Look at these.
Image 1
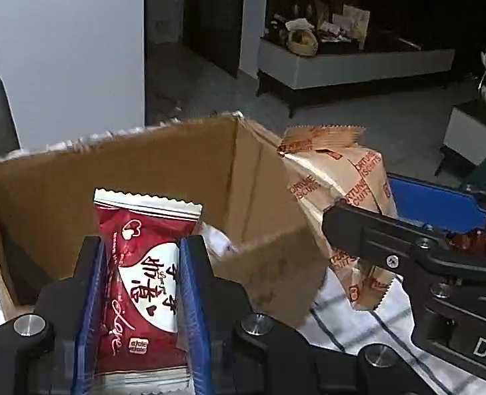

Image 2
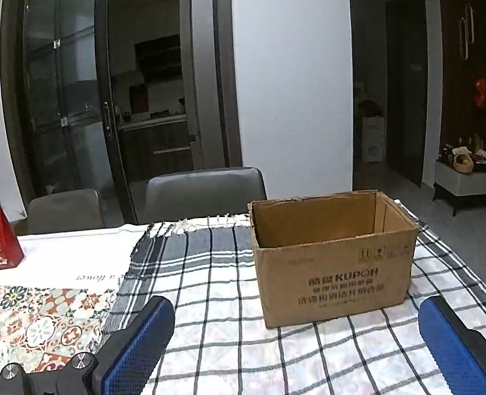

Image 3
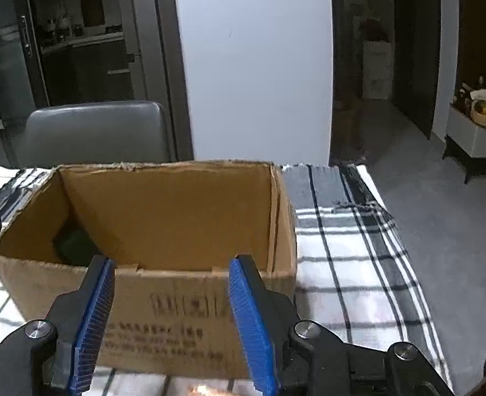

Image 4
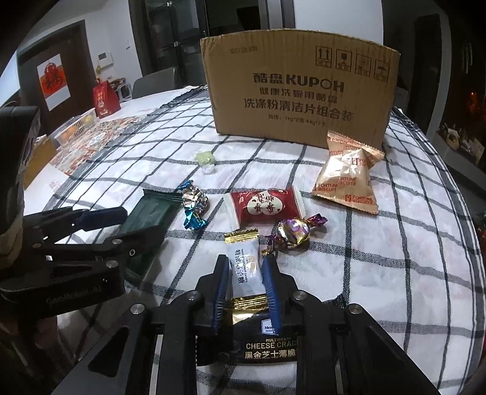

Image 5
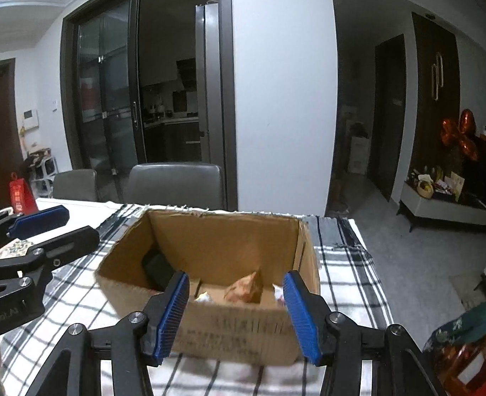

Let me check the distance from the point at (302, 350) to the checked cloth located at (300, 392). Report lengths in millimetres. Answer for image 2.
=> 72
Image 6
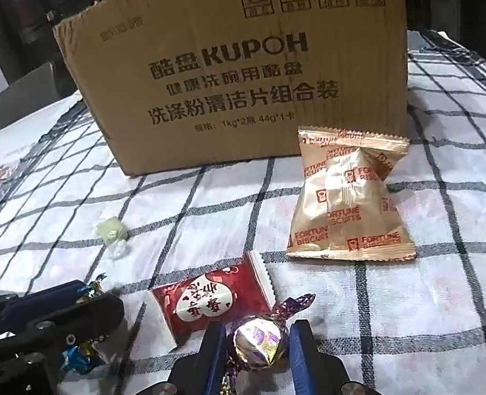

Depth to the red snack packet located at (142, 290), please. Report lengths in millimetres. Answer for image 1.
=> 106
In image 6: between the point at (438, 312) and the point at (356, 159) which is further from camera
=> point at (356, 159)
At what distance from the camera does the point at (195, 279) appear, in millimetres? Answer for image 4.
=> 124
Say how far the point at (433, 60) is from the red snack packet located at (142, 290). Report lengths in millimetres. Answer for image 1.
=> 3451
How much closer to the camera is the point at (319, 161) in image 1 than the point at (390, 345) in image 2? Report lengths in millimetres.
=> 177
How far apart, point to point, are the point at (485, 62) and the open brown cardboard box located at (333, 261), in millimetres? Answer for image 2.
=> 2763
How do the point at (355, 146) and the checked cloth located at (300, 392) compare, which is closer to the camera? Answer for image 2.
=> checked cloth located at (300, 392)
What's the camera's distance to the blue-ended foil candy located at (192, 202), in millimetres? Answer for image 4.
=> 156
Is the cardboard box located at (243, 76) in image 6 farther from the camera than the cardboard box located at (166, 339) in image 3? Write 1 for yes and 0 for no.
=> 0
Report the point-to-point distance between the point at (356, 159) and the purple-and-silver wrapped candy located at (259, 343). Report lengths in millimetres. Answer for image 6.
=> 101
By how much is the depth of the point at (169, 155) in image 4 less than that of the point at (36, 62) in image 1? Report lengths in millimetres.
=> 892
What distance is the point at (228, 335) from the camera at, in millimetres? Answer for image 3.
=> 239
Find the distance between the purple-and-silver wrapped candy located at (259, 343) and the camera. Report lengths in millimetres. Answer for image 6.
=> 111
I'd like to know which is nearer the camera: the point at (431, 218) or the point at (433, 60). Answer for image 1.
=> point at (431, 218)
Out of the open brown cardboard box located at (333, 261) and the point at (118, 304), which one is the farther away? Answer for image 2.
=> point at (118, 304)
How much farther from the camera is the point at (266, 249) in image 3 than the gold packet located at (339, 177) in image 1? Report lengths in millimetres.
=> 213
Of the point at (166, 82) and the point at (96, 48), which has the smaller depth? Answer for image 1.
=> point at (96, 48)
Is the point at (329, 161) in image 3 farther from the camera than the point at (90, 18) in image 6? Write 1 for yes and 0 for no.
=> 1
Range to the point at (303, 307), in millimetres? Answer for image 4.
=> 70
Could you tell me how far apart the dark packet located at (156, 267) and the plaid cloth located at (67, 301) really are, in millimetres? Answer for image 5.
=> 230
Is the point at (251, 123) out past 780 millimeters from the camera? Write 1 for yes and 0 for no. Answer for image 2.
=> 1
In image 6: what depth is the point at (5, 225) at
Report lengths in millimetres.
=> 294
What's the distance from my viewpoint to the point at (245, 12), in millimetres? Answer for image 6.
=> 165
